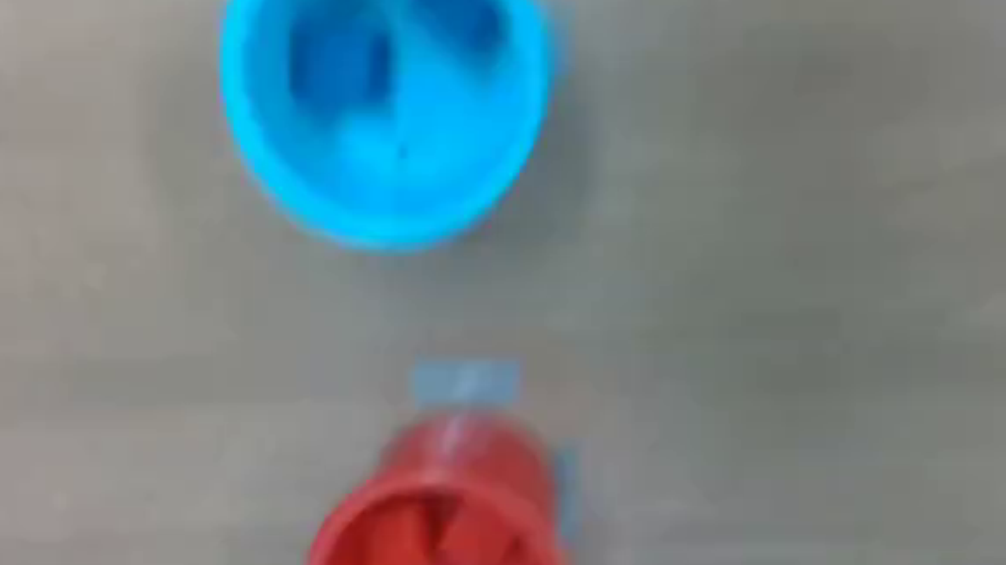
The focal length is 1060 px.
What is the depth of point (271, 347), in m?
0.43
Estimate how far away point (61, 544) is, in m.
0.47
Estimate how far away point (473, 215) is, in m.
0.33
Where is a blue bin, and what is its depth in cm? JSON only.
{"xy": [386, 44], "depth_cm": 38.4}
